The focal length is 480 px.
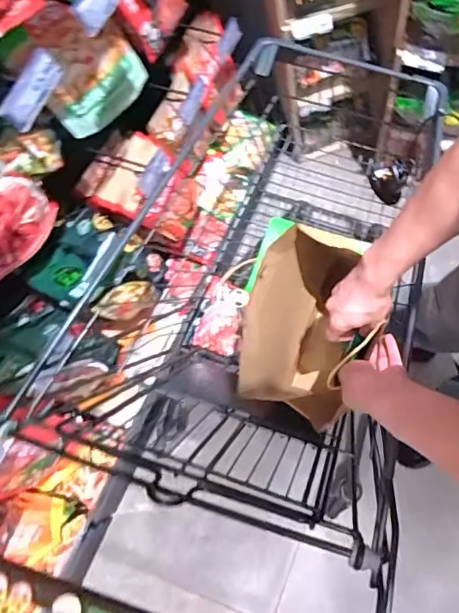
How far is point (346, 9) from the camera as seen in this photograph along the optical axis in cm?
93.8

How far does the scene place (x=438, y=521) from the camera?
1.160 metres

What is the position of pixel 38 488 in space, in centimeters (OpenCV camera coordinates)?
(-35.6, 36.0, 122.2)

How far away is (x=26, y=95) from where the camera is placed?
0.657m

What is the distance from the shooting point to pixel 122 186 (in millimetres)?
1040

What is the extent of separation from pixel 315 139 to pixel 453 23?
667 mm

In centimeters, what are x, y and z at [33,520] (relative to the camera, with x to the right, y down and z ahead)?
(-36.1, 42.0, 121.4)

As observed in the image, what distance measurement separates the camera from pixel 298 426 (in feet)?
2.484

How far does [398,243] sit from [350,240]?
1.762ft

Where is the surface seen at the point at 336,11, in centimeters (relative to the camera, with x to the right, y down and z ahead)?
(24.8, -65.8, 94.0)

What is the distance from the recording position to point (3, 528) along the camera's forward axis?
111.4 cm

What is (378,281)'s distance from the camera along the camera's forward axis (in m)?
0.543

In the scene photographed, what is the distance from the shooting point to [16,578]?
53.8cm

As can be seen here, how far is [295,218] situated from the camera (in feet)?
3.480
